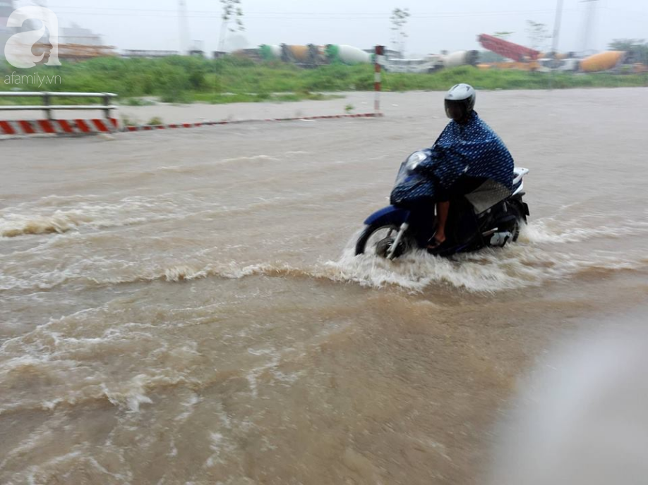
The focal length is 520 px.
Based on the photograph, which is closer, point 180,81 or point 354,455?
point 354,455

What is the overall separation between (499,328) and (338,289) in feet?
4.19

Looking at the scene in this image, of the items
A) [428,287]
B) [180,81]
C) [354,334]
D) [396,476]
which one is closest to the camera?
[396,476]

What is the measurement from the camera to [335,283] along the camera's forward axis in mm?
4363

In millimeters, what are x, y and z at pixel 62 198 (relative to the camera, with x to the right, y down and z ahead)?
(-3166, -534, 6301)

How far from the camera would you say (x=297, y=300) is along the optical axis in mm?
4051

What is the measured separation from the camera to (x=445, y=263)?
4.60 m

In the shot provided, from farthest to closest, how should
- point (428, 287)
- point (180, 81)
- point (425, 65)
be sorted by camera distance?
point (425, 65), point (180, 81), point (428, 287)

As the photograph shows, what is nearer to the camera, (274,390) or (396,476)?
(396,476)

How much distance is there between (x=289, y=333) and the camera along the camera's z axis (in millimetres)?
3553

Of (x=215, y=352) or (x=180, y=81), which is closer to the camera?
(x=215, y=352)

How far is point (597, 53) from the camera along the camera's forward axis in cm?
4478

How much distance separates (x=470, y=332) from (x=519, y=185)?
1996 millimetres

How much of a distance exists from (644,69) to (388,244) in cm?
4690

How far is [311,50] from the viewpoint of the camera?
43.7 meters

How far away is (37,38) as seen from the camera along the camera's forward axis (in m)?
15.4

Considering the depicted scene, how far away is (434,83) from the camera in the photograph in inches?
1190

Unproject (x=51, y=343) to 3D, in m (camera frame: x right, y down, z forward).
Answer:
(-1.73, 0.64, 3.29)

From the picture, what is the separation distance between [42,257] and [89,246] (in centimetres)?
43

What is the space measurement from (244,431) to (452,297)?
220cm

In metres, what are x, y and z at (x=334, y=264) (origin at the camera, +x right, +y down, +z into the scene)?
(0.10, 0.20, 4.66)

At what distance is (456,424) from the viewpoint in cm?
270

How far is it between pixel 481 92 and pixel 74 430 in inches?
1064
